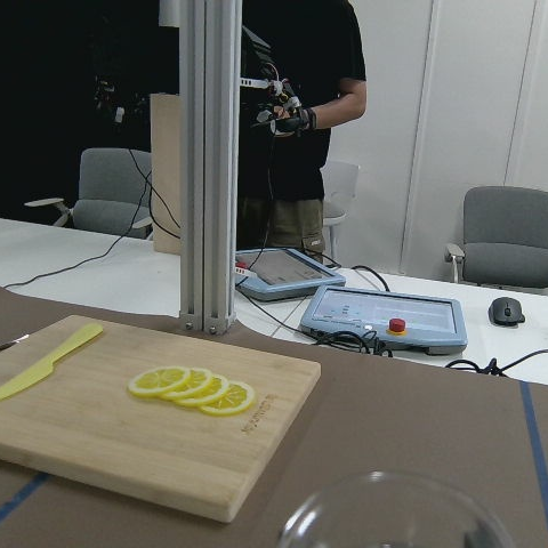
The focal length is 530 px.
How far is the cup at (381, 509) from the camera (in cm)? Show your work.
Physical size ≈ 15.1 cm
Edges: (297, 509), (486, 509)
Size in the image = 486 − 297 = 189 px
Depth = focal length × physical size ÷ size in the image = 530 × 15.1 ÷ 189 = 42.3 cm
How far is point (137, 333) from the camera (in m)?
0.628
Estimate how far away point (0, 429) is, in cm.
43.7
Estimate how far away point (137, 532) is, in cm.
37.2
